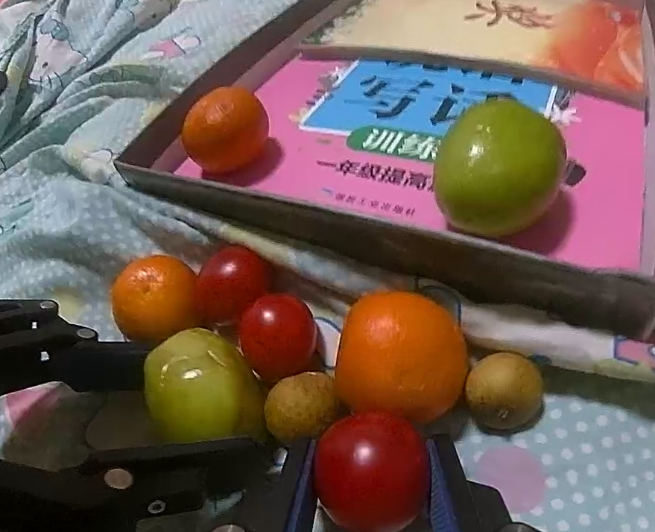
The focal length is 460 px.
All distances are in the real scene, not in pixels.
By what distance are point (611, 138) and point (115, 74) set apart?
336 mm

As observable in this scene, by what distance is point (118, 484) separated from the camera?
0.093 metres

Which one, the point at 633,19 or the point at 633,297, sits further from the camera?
the point at 633,19

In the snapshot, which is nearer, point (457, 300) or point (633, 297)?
point (633, 297)

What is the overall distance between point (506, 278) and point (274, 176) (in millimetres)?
116

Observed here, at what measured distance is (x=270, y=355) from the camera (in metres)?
0.143

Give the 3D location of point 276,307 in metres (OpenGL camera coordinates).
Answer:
(-0.017, -0.013, -0.148)

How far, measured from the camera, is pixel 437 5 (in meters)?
0.272

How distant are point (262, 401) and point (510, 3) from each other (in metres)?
0.292

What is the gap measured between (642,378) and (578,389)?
2.2 cm

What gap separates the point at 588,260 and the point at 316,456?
108mm

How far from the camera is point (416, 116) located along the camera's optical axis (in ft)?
0.679

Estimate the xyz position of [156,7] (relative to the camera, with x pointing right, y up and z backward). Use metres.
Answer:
(-0.192, 0.289, -0.422)

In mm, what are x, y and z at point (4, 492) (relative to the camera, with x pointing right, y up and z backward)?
(-75, -47, -75)

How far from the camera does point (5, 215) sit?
0.259 m

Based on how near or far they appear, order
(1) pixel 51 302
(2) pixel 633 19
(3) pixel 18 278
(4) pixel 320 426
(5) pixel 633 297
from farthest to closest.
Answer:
(2) pixel 633 19, (3) pixel 18 278, (1) pixel 51 302, (4) pixel 320 426, (5) pixel 633 297

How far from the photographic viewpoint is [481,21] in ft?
0.807

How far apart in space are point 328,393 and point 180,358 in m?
0.048

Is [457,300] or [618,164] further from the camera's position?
[618,164]

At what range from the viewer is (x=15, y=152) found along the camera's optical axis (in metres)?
0.308

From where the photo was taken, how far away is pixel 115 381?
5.85 inches

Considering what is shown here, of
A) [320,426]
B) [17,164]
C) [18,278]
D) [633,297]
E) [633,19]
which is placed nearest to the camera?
[633,297]

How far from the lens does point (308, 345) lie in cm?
14.6
